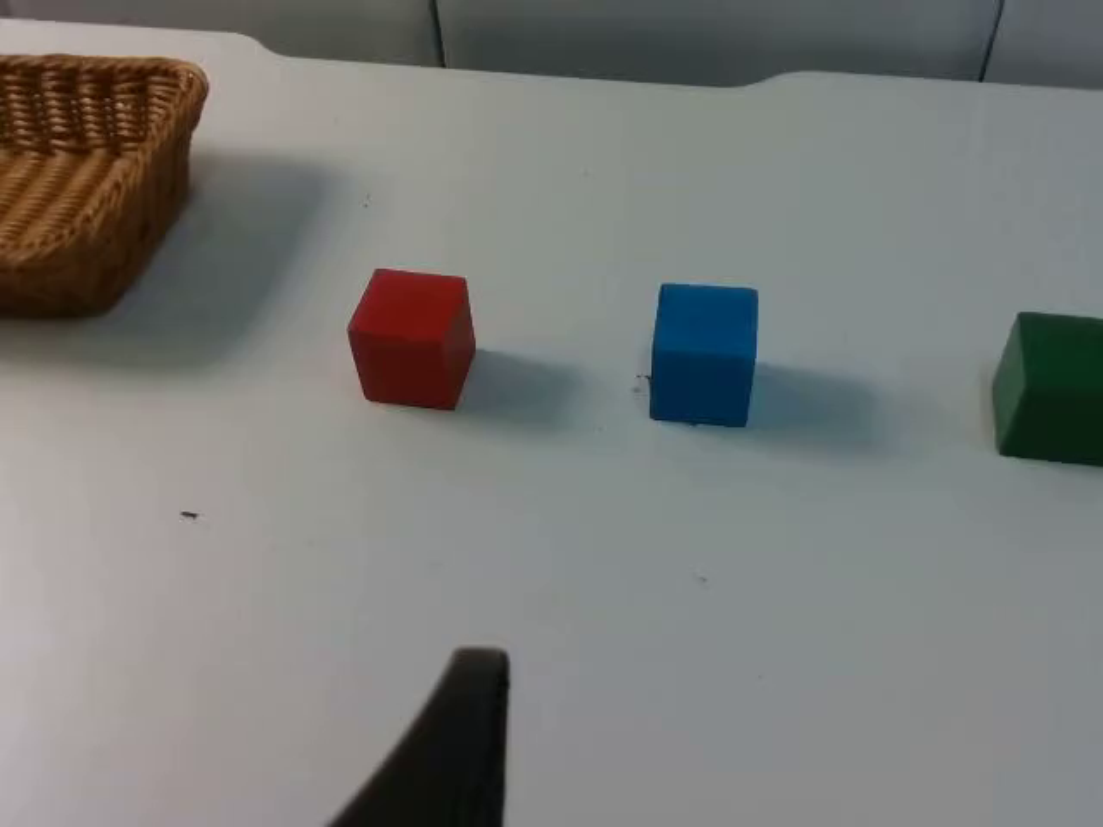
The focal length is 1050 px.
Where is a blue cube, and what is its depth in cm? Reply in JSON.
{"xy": [705, 354], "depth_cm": 49.5}
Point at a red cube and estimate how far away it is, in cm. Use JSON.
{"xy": [412, 336], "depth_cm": 51.1}
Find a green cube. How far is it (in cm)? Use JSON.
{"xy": [1046, 386], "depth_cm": 47.2}
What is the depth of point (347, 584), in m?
0.48
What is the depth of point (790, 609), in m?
0.46
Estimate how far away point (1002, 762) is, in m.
0.41
